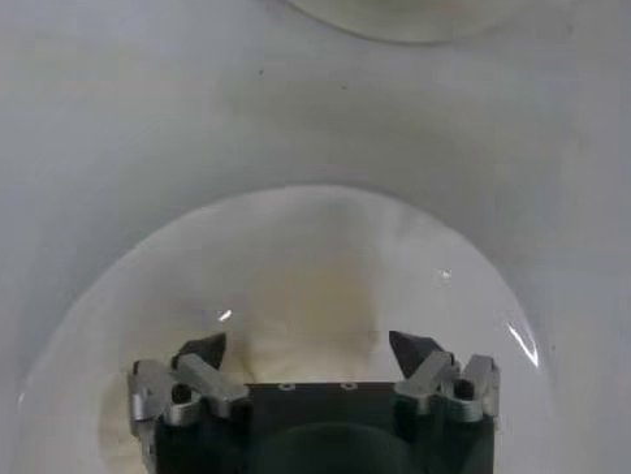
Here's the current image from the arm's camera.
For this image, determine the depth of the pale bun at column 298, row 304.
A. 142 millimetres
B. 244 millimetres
B
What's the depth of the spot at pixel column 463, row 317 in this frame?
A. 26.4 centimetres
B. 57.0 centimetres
A
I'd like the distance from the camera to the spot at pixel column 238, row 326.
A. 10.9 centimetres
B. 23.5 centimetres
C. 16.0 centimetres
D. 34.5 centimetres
B
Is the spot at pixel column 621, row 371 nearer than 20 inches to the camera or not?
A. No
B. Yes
B
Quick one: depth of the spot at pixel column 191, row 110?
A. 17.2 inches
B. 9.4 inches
B
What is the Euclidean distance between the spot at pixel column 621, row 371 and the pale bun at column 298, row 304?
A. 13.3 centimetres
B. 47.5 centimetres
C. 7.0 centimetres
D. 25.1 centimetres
D
